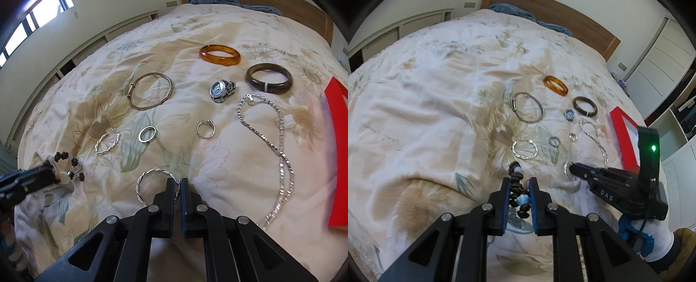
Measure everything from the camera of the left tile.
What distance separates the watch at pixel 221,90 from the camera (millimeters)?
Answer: around 143mm
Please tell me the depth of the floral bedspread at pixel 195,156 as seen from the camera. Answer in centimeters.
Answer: around 11.7cm
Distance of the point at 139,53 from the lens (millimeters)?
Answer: around 218mm
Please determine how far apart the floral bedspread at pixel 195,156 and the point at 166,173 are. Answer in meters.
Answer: around 0.030m
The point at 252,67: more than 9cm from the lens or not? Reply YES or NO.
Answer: YES
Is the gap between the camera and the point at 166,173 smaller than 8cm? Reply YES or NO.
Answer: NO
